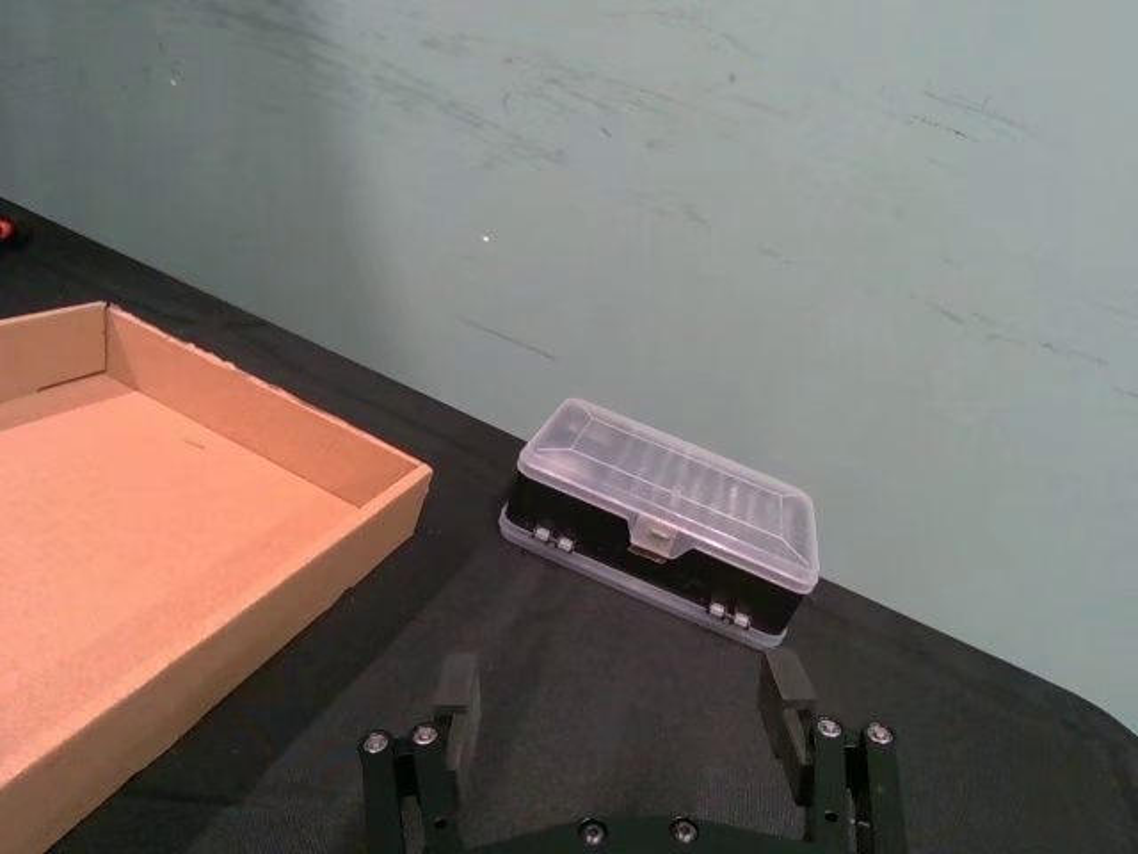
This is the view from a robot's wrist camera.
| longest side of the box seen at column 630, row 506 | 0.15 meters |
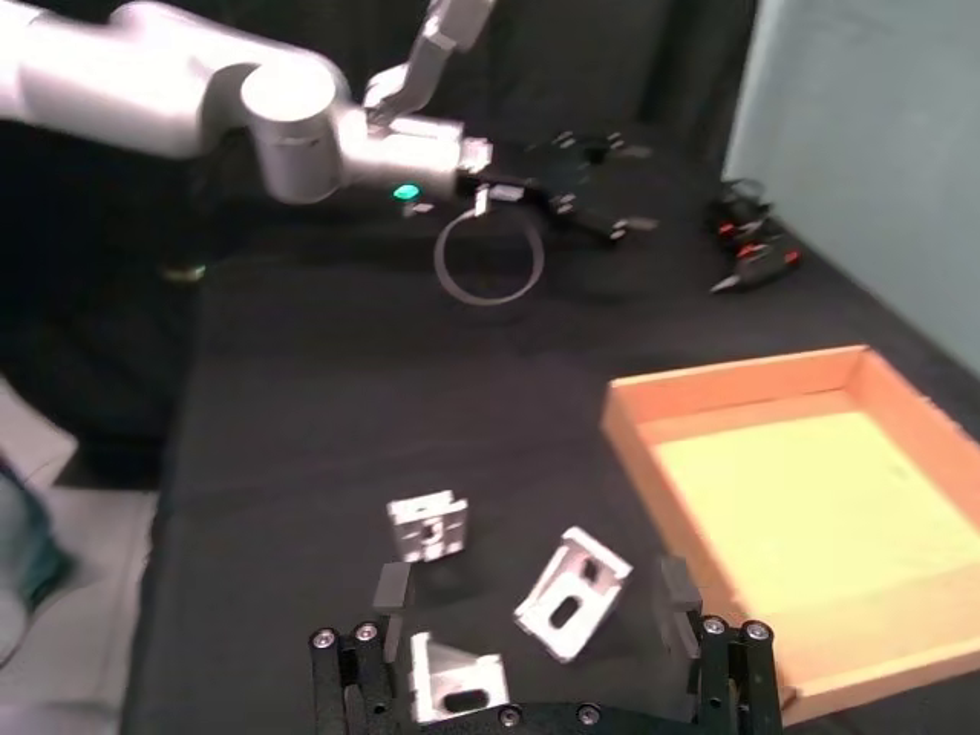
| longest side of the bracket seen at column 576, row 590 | 0.06 meters |
